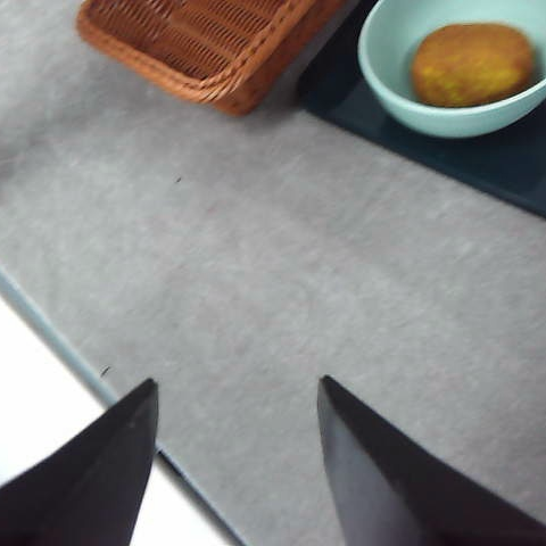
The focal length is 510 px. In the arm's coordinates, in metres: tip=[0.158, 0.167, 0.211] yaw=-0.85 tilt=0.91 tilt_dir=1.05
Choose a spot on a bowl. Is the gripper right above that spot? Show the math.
Bowl: at (397, 25)
Going straight down, the gripper lands at: (369, 474)
Error right in the picture ≈ 0.056 m
Error up in the picture ≈ 0.267 m
Picture right, in the arm's axes = (cos(yaw), sin(yaw)) = (cos(-0.85), sin(-0.85)) = (0.660, -0.751)
Picture up, in the arm's axes = (-sin(yaw), cos(yaw)) = (0.751, 0.660)
Move = error right × picture right + error up × picture up = 0.056 × (0.660, -0.751) + 0.267 × (0.751, 0.660) = (0.237, 0.134) m
New position = tip + move = (0.158, 0.167) + (0.237, 0.134) = (0.395, 0.301) m
Length of the move = √(0.237² + 0.134²) = 0.272 m
Lined up (within 0.02 m)? 0.272 ≥ 0.02, so no
